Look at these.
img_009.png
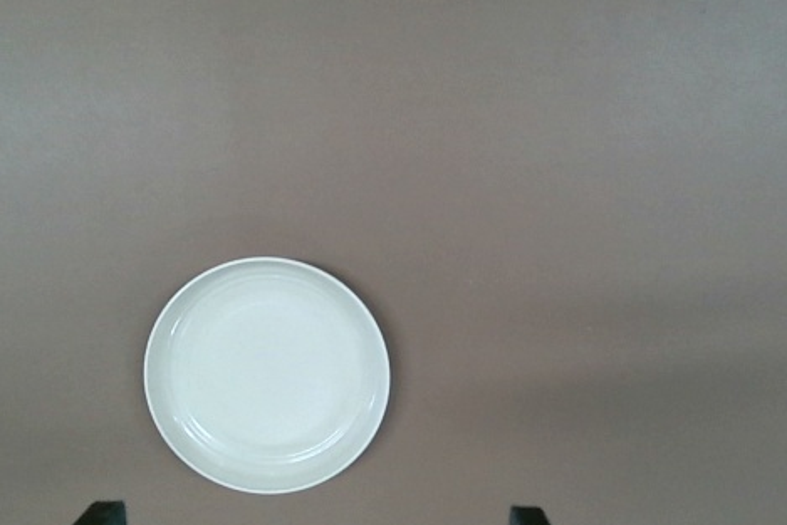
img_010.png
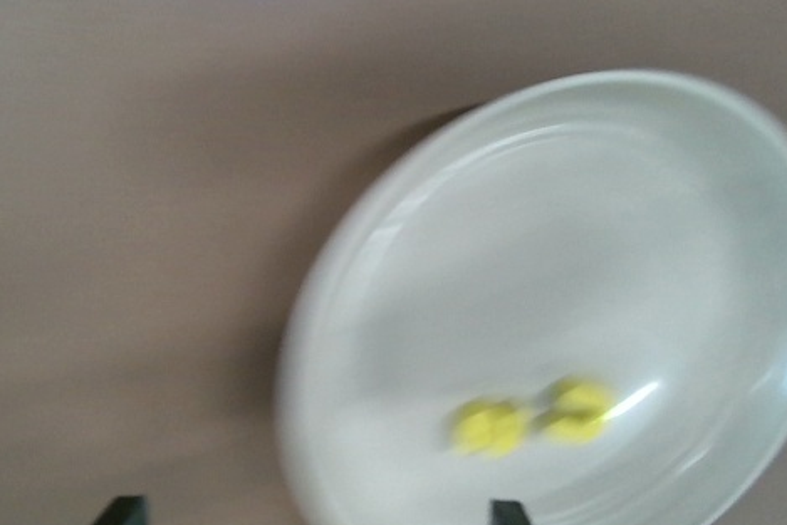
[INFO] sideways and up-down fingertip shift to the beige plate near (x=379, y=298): 1.6 cm right and 5.0 cm up
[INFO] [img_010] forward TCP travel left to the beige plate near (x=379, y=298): 5.3 cm
